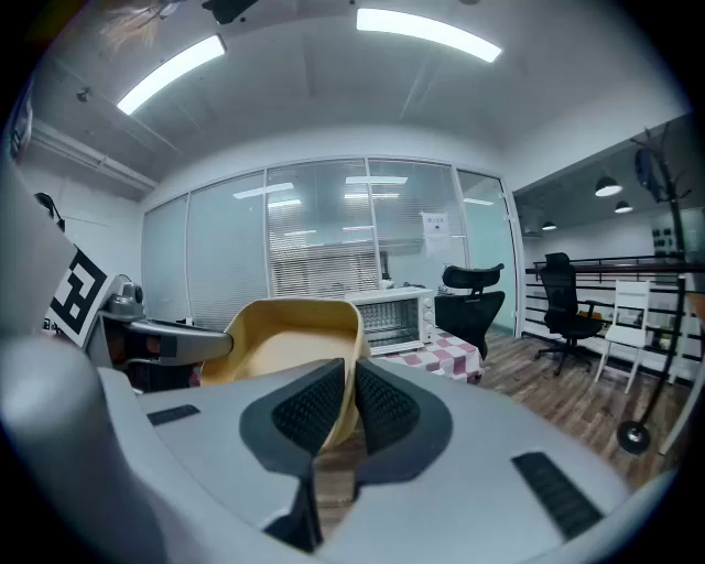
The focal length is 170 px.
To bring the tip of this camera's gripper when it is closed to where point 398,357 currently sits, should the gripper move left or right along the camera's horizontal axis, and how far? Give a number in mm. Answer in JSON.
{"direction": "right", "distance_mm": 202}

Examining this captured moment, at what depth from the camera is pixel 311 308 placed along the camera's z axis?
160 millimetres

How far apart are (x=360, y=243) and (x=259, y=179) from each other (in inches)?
51.91

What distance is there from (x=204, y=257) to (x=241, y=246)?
0.515 metres

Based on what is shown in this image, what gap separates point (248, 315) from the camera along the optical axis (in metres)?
0.168

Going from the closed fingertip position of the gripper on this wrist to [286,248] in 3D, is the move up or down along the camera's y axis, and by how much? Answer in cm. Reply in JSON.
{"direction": "up", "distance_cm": 34.1}

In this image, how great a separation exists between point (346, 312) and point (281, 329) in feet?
0.276

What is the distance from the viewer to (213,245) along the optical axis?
147.1 cm

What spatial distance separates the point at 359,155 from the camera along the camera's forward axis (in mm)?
1540

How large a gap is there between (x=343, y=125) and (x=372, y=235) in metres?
1.409

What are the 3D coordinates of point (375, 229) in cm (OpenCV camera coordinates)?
(21.5, -47.3, 157.6)

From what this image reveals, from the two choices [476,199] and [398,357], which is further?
[476,199]

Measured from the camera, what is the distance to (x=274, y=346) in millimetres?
163

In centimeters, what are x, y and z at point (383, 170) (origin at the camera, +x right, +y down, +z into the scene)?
(32.8, -115.0, 157.3)

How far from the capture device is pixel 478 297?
2.668 ft

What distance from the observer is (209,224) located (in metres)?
1.465

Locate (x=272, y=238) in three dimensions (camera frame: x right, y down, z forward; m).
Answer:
(-0.792, -0.390, 1.521)

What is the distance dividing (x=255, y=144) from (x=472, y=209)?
270.3 cm

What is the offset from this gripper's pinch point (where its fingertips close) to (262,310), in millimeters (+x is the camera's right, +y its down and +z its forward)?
(-95, -17, 66)

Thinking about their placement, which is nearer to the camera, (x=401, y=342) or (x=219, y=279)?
(x=401, y=342)

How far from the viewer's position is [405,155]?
5.122 feet

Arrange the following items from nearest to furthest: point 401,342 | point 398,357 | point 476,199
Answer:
point 398,357
point 401,342
point 476,199

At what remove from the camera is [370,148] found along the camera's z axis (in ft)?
5.096

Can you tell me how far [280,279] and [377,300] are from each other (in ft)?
3.779

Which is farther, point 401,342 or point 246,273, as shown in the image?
point 246,273

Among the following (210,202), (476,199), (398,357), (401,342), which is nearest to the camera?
(398,357)

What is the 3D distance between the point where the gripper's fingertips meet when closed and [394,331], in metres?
0.877
